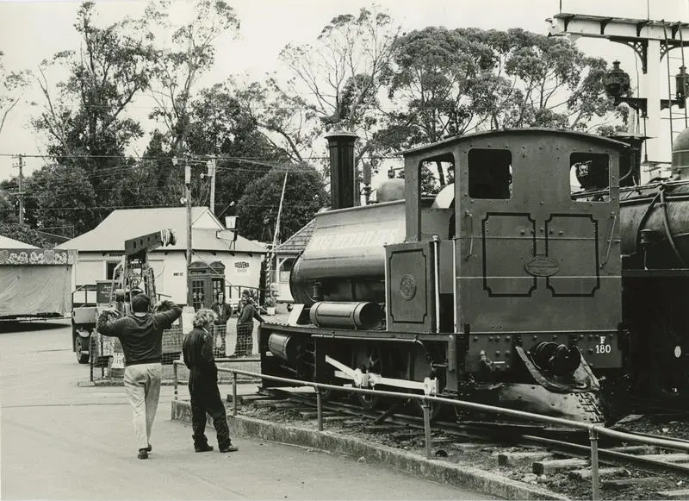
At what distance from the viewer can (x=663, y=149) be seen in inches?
932

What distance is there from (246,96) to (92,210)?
11558 mm

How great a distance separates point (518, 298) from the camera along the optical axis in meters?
9.83

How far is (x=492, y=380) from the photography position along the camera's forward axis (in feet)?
32.1

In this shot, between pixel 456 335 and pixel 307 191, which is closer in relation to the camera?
pixel 456 335

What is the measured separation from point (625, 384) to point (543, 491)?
5911 mm

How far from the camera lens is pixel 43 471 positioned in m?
9.12

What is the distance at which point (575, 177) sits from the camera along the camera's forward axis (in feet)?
43.7

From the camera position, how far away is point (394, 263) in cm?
1059

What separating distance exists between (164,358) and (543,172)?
1222 centimetres

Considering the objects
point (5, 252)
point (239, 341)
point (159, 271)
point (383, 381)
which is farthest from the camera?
point (159, 271)

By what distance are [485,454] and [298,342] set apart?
5077 millimetres

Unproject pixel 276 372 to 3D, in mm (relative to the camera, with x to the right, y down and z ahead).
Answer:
(-1092, 1950, 14836)

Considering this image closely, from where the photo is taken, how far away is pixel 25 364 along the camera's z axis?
907 inches

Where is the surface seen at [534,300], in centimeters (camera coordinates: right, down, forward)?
(202, 53, 988)

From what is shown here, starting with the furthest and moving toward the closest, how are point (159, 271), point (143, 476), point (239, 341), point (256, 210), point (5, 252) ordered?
point (256, 210) > point (159, 271) > point (5, 252) > point (239, 341) > point (143, 476)

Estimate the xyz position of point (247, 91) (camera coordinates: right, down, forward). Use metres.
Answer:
(-5.18, -8.48, 49.78)

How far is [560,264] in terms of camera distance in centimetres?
998

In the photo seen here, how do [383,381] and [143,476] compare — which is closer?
[143,476]

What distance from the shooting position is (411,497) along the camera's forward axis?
304 inches

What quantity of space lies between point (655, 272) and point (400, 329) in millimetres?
3468

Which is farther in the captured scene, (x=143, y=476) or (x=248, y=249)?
(x=248, y=249)

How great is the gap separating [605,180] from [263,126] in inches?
1508
